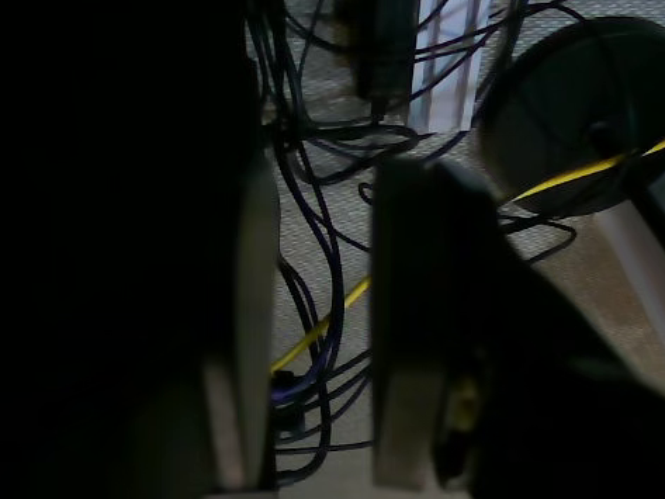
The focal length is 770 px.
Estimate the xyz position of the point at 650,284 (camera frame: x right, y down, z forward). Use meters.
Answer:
(0.319, 0.035, 0.761)

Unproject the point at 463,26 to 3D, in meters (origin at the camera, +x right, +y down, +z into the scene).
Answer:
(0.107, -0.184, 0.628)

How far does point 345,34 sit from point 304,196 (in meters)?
0.163

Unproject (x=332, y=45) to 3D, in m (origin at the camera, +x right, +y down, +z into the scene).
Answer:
(0.000, -0.170, 0.639)

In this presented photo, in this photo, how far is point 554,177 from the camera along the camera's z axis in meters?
0.660

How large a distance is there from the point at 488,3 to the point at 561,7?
0.264 ft

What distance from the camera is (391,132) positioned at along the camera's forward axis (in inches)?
27.47

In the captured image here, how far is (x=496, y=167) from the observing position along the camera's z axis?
28.49 inches

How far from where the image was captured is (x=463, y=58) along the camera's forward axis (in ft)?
2.137

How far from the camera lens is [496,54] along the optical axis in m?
0.675

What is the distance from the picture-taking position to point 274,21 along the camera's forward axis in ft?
2.026

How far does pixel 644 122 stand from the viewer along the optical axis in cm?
68.0

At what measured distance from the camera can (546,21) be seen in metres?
0.661

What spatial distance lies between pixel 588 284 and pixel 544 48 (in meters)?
0.306

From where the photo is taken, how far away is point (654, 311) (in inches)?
29.91

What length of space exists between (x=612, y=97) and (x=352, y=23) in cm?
24.1

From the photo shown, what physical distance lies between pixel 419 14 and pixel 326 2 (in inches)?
2.98
